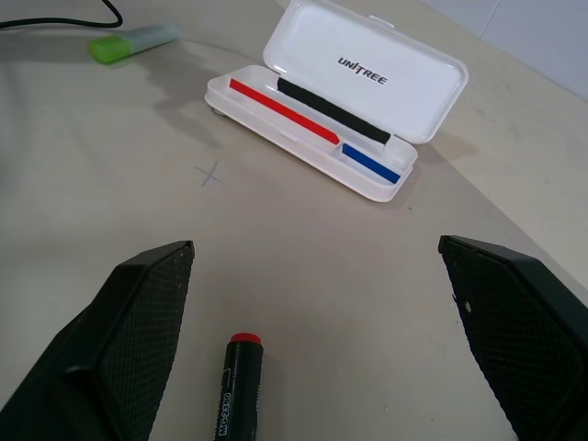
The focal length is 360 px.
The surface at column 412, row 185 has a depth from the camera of 32.6 centimetres.
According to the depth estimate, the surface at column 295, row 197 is 27.9 centimetres from the camera.
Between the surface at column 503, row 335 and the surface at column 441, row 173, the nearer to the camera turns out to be the surface at column 503, row 335.
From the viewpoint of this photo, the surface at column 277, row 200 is 27.2 centimetres away.
